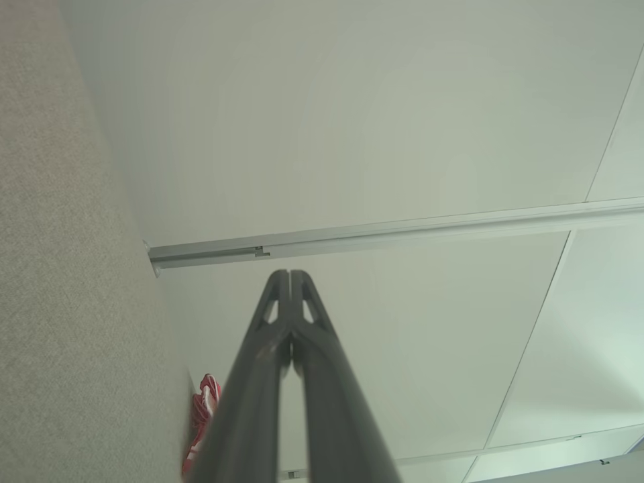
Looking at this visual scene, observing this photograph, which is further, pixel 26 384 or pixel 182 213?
pixel 182 213

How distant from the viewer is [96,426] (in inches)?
9.02

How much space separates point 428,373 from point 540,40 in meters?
0.90

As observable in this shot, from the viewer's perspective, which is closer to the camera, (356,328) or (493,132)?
(493,132)

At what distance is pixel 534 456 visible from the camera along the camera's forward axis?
56.50 inches

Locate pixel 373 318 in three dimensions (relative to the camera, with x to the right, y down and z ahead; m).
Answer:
(0.141, 0.213, 0.913)

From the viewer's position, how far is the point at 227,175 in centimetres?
65.4

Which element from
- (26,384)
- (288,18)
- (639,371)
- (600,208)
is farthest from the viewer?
(639,371)

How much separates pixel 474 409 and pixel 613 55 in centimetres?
110.4

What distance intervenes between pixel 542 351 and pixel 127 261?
121.9cm

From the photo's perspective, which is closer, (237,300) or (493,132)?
(493,132)

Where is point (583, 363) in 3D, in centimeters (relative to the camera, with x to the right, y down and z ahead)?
(88.9, 41.8, 114.5)

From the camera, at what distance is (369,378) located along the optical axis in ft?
3.37

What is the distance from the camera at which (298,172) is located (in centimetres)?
67.6

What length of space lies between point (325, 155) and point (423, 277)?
1.357ft

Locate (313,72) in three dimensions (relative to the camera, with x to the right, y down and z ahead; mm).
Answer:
(-16, -299, 593)

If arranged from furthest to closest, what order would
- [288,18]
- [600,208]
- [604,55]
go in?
[600,208] > [604,55] > [288,18]

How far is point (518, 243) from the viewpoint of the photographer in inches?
33.41

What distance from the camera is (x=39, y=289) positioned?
194 millimetres

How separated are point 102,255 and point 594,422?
183.4cm

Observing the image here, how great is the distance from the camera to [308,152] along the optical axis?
2.167ft

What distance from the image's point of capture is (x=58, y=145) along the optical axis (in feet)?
0.78

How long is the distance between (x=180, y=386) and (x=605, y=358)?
1378 mm
